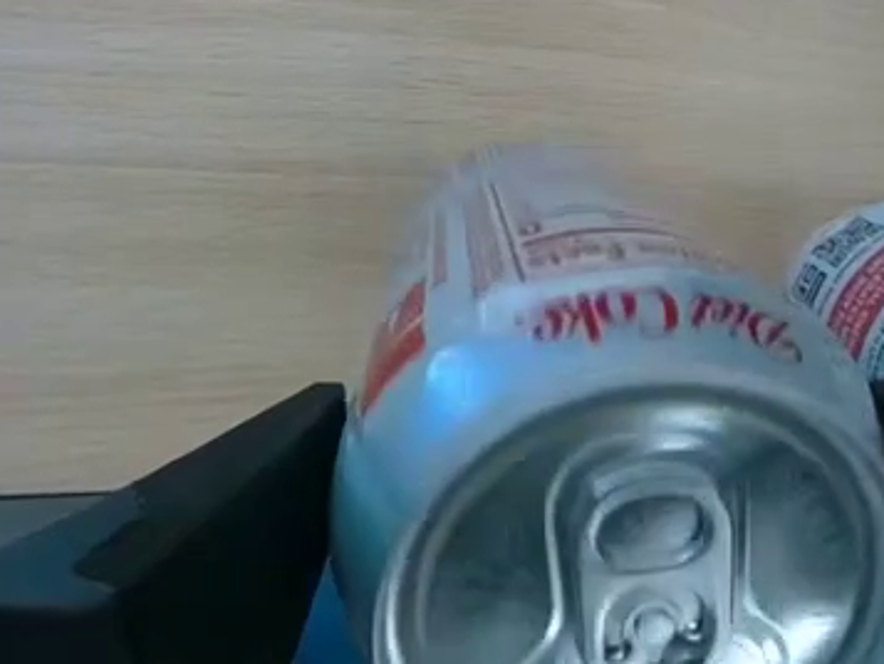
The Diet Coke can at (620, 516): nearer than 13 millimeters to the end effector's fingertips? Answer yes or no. no
